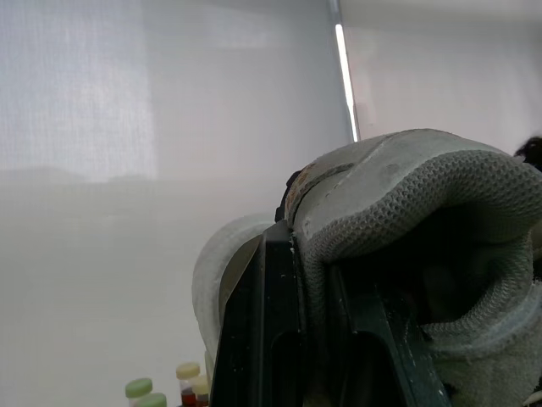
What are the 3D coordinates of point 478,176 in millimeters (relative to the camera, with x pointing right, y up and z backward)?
(38, 5, -62)

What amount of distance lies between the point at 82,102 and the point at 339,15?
80.0 cm

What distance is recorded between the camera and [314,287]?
6.9 cm

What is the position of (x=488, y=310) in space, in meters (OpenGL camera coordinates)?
(0.044, -0.022, -0.067)

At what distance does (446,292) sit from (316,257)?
3.7 cm

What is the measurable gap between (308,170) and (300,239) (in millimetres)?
28

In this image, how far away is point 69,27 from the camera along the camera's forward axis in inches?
28.72

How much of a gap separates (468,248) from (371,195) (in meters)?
0.031

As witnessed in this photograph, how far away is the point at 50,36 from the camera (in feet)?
2.334

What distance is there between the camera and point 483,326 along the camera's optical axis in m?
0.066

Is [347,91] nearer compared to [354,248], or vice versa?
[354,248]

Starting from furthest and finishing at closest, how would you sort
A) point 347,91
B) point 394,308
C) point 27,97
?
point 347,91 > point 27,97 > point 394,308

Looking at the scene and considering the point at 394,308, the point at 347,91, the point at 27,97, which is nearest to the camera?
the point at 394,308

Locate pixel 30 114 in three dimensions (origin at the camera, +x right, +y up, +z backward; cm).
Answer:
(-50.5, 18.7, -68.2)

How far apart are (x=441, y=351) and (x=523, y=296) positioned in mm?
20

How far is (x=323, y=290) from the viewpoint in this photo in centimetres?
6.9

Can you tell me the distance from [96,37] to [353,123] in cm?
71.8

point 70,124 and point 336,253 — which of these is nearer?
point 336,253

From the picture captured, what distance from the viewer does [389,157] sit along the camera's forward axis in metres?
0.069

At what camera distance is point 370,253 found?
0.071m

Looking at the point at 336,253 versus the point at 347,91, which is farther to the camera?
the point at 347,91

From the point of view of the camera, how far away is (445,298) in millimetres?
80

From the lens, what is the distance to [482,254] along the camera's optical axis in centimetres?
7.3
